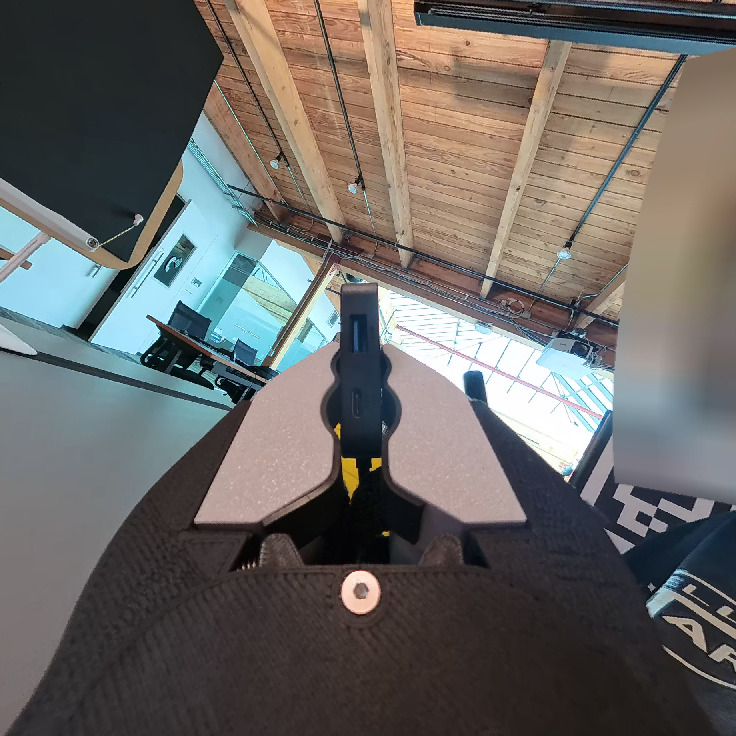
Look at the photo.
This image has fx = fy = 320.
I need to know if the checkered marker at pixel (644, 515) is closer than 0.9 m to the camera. yes
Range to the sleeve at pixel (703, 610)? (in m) 0.225 m
